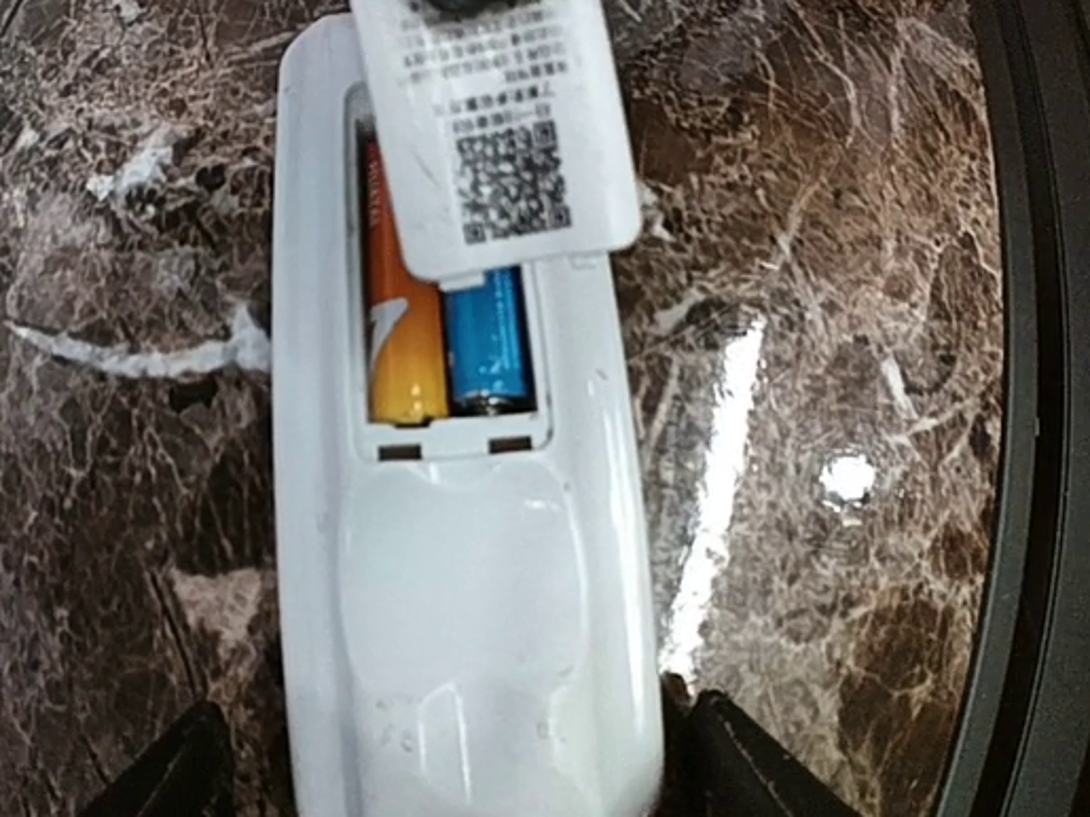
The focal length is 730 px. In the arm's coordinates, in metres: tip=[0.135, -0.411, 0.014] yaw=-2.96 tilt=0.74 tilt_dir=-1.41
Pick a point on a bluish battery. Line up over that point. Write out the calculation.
Bluish battery: at (487, 320)
Spot straight below the gripper: (460, 739)
Error right in the picture ≈ 0.004 m
Error up in the picture ≈ 0.056 m
Picture right, in the arm's axes = (cos(yaw), sin(yaw)) = (cos(-2.96), sin(-2.96)) = (-0.984, -0.181)
Picture up, in the arm's axes = (-sin(yaw), cos(yaw)) = (0.181, -0.984)
Move = error right × picture right + error up × picture up = 0.004 × (-0.984, -0.181) + 0.056 × (0.181, -0.984) = (0.006, -0.056) m
Goal = tip + move = (0.135, -0.411) + (0.006, -0.056) = (0.141, -0.467) m
Length of the move = √(0.006² + (-0.056)²) = 0.056 m
Lined up already (within 0.02 m)? 0.056 ≥ 0.02, so no
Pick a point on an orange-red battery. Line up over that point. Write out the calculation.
Orange-red battery: at (407, 356)
Spot straight below the gripper: (460, 739)
Error right in the picture ≈ -0.006 m
Error up in the picture ≈ 0.051 m
Picture right, in the arm's axes = (cos(yaw), sin(yaw)) = (cos(-2.96), sin(-2.96)) = (-0.984, -0.181)
Picture up, in the arm's axes = (-sin(yaw), cos(yaw)) = (0.181, -0.984)
Move = error right × picture right + error up × picture up = -0.006 × (-0.984, -0.181) + 0.051 × (0.181, -0.984) = (0.015, -0.049) m
Goal = tip + move = (0.135, -0.411) + (0.015, -0.049) = (0.150, -0.460) m
Length of the move = √(0.015² + (-0.049)²) = 0.051 m
Lined up already (within 0.02 m)? 0.051 ≥ 0.02, so no
